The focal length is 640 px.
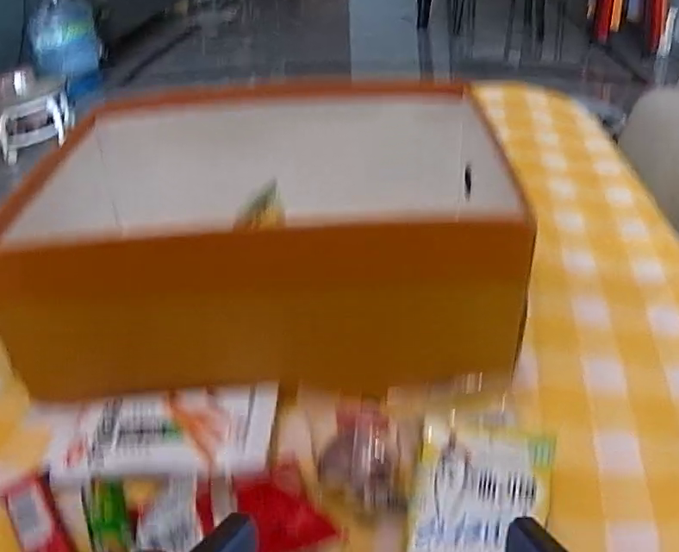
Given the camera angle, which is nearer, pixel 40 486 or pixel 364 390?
pixel 40 486

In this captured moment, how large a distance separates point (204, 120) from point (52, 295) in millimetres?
214

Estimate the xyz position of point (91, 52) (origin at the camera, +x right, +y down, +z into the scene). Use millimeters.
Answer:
(-983, -915, 2342)

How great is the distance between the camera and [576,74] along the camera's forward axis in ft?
7.643

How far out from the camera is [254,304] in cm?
31.8

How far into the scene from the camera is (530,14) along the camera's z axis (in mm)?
2955

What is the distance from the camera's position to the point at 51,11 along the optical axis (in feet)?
7.169

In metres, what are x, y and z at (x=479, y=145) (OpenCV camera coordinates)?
(0.092, -0.089, 0.421)

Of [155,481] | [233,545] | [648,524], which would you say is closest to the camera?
[233,545]

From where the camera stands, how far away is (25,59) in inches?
95.05

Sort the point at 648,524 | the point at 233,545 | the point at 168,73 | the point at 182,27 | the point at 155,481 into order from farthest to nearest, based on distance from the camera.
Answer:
the point at 182,27
the point at 168,73
the point at 155,481
the point at 648,524
the point at 233,545

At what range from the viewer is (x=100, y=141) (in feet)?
1.599

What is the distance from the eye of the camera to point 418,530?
9.89 inches

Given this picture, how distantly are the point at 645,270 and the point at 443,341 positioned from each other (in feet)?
0.720

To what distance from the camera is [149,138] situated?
0.488m

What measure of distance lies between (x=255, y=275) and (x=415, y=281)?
0.077m

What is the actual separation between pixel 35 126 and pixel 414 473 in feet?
6.702

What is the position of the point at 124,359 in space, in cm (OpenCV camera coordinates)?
(-11.8, 4.2, 33.7)

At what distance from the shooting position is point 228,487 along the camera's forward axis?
0.240 m

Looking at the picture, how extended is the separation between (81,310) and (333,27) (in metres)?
2.963

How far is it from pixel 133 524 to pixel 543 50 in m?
2.763

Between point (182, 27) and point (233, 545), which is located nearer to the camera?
point (233, 545)

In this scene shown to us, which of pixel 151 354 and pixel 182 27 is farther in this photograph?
pixel 182 27
